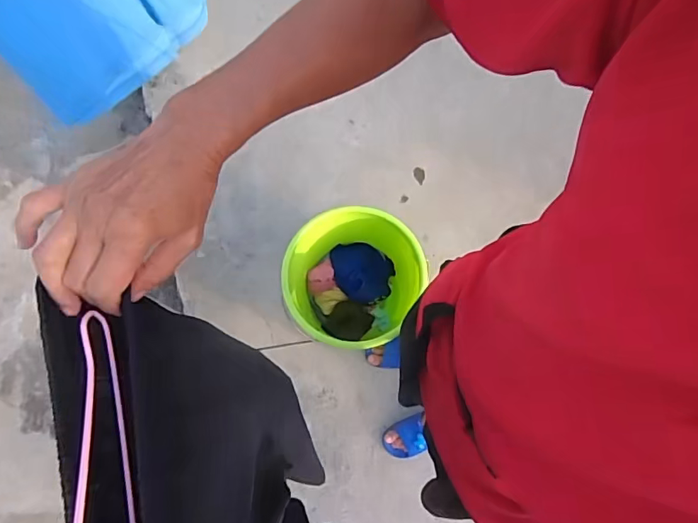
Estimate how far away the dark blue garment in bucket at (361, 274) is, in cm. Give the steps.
Edges: (333, 273), (395, 273)
Physical size: about 18.9 cm
Apparent size = 395 - 333 = 62 px
Focal length: about 490 px
Depth = focal length * physical size / apparent size = 490 * 18.9 / 62 = 149.4 cm
